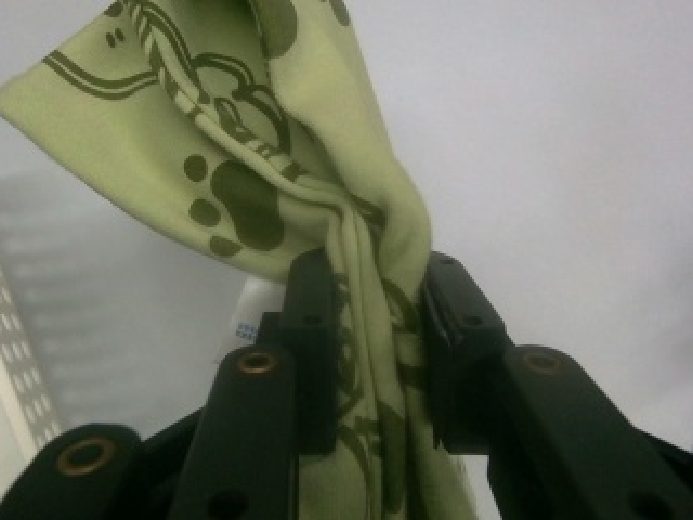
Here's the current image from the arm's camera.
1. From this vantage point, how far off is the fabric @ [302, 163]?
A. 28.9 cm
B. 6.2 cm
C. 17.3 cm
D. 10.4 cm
D
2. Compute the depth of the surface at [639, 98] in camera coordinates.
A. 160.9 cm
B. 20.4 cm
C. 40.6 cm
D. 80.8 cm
C
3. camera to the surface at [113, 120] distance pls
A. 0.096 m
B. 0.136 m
A
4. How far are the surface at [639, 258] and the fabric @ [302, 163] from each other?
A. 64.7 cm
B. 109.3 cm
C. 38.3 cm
C
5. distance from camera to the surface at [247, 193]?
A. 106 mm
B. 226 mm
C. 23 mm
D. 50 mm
A
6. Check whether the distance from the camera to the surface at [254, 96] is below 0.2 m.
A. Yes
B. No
A
